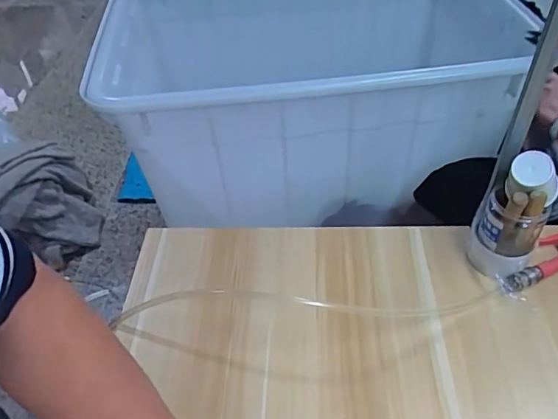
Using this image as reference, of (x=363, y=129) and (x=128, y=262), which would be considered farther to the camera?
(x=128, y=262)

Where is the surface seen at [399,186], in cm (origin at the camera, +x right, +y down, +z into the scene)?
(30.3, -5.9, 121.7)

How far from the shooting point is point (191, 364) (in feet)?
1.96

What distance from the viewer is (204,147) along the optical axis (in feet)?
3.35

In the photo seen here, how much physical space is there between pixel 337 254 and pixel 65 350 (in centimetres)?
44.9

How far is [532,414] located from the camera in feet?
1.79

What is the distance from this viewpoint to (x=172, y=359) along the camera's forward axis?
1.972ft

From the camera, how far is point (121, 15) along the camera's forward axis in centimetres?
117.7

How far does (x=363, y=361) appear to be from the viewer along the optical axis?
0.58 meters

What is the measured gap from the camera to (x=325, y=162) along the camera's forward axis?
1.12 m

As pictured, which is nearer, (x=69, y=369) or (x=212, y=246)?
(x=69, y=369)

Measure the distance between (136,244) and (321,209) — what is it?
2.298 feet

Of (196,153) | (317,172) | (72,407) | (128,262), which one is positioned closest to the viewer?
(72,407)

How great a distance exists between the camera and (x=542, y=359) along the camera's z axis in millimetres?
579

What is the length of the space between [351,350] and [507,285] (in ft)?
0.76

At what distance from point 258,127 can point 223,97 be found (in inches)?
4.63

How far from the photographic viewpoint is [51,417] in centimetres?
31.3

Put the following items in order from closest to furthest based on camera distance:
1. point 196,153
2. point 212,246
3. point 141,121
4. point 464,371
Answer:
point 464,371 < point 212,246 < point 141,121 < point 196,153

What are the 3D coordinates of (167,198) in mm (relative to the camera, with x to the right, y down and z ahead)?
(-266, -26, 1181)

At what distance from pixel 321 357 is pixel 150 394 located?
291 millimetres

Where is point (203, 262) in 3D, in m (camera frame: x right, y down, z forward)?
(-0.111, 0.079, 0.726)

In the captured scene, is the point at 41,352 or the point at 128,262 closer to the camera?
the point at 41,352

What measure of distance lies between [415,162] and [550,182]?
2.025ft
